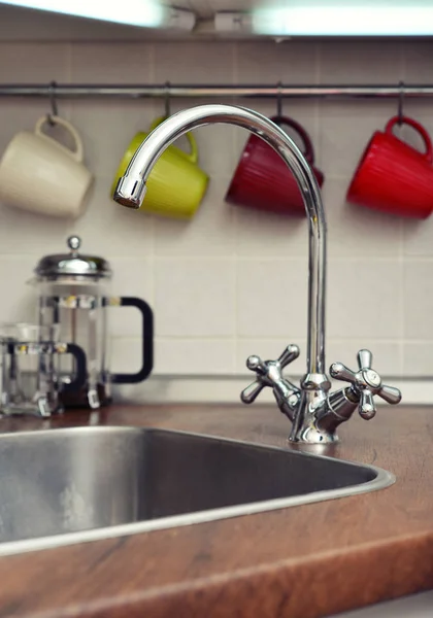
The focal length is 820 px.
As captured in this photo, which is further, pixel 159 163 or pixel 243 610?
pixel 159 163

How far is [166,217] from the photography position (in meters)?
1.25

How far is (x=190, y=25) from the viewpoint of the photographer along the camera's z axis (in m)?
1.17

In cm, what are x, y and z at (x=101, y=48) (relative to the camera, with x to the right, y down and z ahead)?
(-18, -40, 127)

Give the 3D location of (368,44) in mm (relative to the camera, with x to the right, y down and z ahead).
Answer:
(234, -406, 1256)

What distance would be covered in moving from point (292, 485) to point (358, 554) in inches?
12.6

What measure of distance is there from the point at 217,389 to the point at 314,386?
0.39m

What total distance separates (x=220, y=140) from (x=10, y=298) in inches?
15.9

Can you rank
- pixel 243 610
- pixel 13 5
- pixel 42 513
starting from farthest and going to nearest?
pixel 13 5, pixel 42 513, pixel 243 610

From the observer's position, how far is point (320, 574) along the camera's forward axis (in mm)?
471

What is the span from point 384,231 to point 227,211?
0.24 m

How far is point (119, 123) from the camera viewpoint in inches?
49.8

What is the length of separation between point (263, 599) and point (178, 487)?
0.48m

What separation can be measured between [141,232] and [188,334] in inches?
6.8

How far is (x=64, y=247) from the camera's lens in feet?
4.14

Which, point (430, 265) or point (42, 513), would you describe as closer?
point (42, 513)

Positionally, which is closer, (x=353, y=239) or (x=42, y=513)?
(x=42, y=513)

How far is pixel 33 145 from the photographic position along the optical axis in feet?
3.84

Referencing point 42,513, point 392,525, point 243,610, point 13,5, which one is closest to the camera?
point 243,610

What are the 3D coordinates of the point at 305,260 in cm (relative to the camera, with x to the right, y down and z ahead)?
(14, -8, 125)

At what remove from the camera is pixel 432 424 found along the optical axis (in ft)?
3.43

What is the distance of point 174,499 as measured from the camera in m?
0.91

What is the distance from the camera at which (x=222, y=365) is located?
4.10ft
